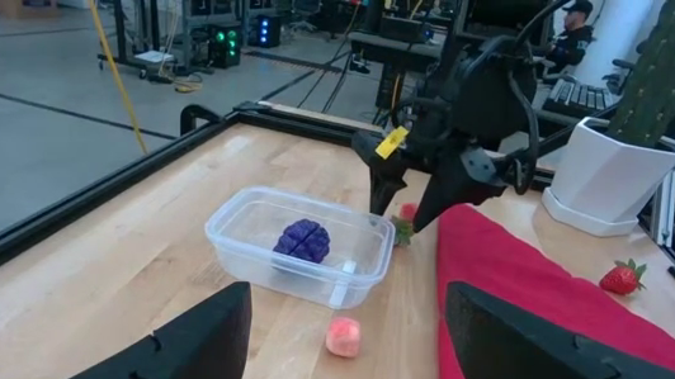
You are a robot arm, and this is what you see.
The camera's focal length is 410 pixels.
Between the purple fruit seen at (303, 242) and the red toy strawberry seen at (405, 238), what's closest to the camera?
The nearer one is the purple fruit.

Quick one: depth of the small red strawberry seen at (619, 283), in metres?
Close to 0.468 metres.

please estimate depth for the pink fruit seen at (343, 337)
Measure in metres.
Roughly 0.325 metres.

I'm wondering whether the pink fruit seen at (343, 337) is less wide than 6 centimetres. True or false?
true

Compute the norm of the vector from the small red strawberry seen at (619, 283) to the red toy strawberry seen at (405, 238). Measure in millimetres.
Looks like 249 millimetres.

